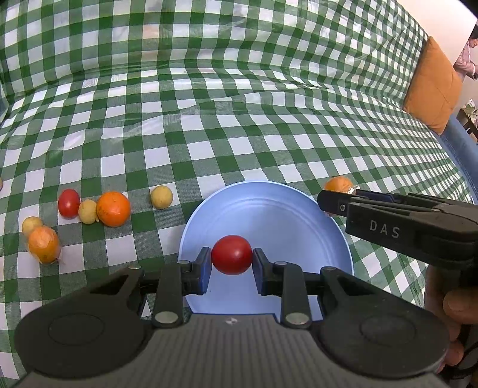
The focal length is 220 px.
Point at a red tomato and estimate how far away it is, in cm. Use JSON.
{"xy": [231, 256], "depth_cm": 13.6}
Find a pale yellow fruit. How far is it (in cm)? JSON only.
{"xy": [161, 195], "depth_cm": 24.2}
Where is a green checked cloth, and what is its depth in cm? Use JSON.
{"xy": [194, 97], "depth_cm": 36.9}
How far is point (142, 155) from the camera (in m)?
0.279
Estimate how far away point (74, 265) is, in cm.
18.5
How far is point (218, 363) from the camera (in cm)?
4.2
